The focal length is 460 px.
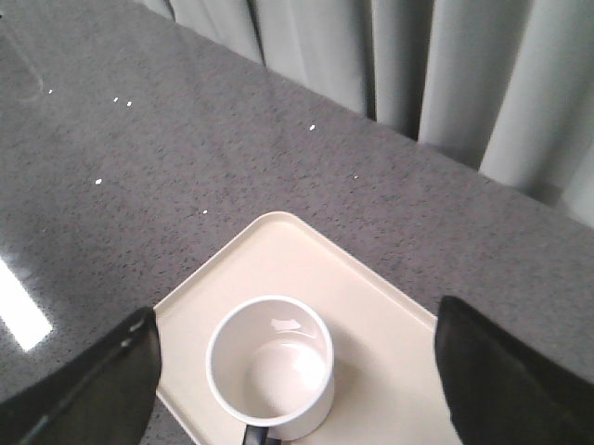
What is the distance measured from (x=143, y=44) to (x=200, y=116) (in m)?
0.232

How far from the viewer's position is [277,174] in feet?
1.846

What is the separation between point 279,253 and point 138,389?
0.391 meters

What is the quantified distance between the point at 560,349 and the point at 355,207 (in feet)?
0.769

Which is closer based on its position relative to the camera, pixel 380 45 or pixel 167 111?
pixel 380 45

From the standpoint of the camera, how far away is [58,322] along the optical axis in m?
0.475

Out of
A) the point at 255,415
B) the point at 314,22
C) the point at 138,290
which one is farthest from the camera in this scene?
the point at 314,22

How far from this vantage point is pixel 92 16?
0.859 meters

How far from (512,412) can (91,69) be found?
809 mm

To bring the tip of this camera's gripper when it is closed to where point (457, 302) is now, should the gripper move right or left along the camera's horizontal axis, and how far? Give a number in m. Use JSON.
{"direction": "right", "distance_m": 0.036}

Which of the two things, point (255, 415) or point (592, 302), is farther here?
point (592, 302)

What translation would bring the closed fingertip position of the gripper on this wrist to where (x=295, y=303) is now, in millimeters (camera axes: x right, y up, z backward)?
(-2, -39, -236)

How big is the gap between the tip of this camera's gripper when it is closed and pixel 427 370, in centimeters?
31.9

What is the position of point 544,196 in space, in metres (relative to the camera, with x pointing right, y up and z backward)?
(0.280, 0.018, -0.516)

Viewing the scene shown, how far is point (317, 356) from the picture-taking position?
41.4cm

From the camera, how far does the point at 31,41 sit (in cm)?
83.0

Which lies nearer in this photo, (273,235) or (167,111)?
(273,235)

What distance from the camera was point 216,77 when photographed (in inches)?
27.48

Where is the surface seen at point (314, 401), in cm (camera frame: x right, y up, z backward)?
(1.4, -13.1, -31.6)

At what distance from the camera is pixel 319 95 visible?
643 millimetres

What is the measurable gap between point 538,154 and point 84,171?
54.6 centimetres

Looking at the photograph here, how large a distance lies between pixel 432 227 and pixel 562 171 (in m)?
0.154

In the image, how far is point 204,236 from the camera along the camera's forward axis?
0.518 meters

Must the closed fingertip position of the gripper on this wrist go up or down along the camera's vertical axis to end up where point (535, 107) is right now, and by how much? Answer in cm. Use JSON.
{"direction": "up", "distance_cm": 13.0}

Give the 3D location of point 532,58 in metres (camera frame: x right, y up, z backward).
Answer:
(0.204, 0.131, -0.396)

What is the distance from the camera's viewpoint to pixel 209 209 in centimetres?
54.2

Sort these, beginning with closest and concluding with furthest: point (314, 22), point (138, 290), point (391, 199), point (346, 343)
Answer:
point (346, 343) < point (138, 290) < point (391, 199) < point (314, 22)
